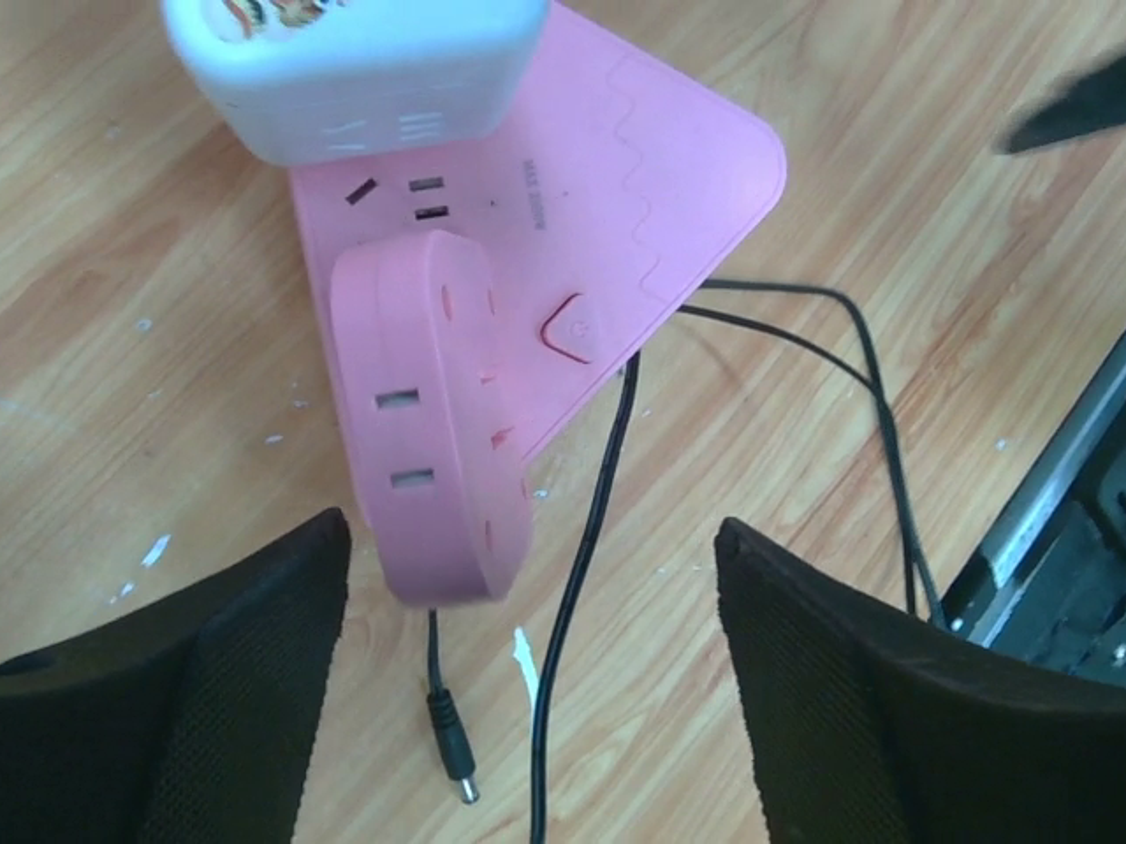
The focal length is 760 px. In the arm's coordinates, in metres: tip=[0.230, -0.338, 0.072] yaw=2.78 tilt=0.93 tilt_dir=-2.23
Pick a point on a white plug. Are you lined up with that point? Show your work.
White plug: at (335, 78)
Going straight down, the gripper lands at: (528, 523)
Error right in the picture ~ -0.041 m
Error up in the picture ~ 0.070 m
Picture right, in the arm's axes = (cos(yaw), sin(yaw)) = (cos(2.78), sin(2.78)) = (-0.935, 0.354)
Picture up, in the arm's axes = (-sin(yaw), cos(yaw)) = (-0.354, -0.935)
Move = error right * picture right + error up * picture up = -0.041 * (-0.935, 0.354) + 0.070 * (-0.354, -0.935) = (0.014, -0.080) m
Goal = tip + move = (0.230, -0.338) + (0.014, -0.080) = (0.244, -0.418) m
Distance to move = sqrt(0.014**2 + (-0.080)**2) = 0.081 m
Lined up (within 0.02 m)? 0.081 >= 0.02, so no
